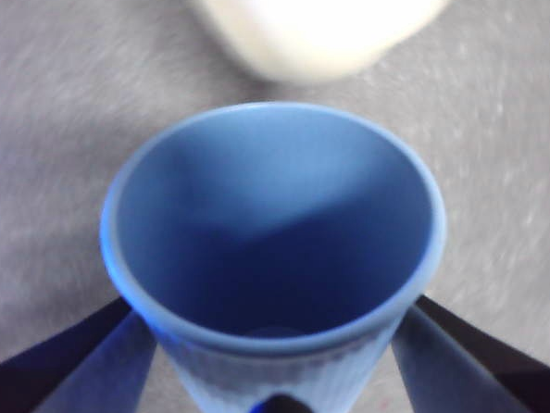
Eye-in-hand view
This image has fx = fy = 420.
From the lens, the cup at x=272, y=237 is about 143 mm away.
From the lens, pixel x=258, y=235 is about 142 mm away.
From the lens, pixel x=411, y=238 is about 96 mm away.
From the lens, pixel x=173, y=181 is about 110 mm away.
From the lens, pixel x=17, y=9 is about 140 mm away.
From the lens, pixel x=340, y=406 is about 99 mm away.
